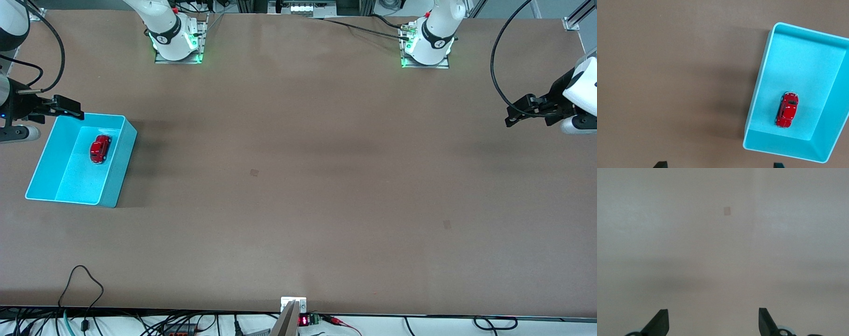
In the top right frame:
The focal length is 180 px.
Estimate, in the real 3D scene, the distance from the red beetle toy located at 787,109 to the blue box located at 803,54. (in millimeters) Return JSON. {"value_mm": 158}
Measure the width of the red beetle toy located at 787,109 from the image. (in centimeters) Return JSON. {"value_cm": 4.7}
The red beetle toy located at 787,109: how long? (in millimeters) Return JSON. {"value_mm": 105}
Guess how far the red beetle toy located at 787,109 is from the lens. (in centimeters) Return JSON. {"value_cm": 50.7}
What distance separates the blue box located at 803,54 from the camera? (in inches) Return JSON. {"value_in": 19.6}
